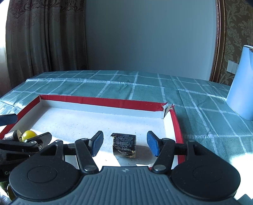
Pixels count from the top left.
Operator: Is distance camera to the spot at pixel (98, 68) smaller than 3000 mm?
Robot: yes
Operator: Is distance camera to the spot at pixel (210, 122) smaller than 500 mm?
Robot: yes
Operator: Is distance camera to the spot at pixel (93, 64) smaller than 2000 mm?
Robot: yes
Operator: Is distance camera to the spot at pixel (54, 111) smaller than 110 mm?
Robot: no
